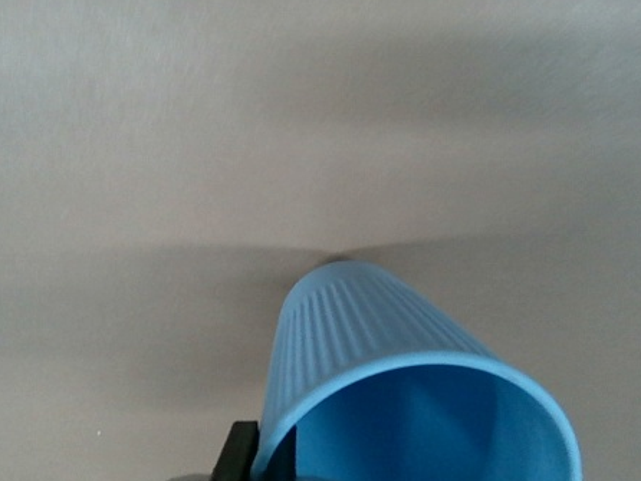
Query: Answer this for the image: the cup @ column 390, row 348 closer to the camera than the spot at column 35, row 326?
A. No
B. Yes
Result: B
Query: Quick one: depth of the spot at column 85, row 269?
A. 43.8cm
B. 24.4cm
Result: B
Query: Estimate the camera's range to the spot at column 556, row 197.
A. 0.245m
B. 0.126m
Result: A
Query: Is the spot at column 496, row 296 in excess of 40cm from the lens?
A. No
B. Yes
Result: A
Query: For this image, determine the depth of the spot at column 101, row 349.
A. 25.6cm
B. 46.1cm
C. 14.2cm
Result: A
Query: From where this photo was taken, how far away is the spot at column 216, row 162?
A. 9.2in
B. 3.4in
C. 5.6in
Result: A
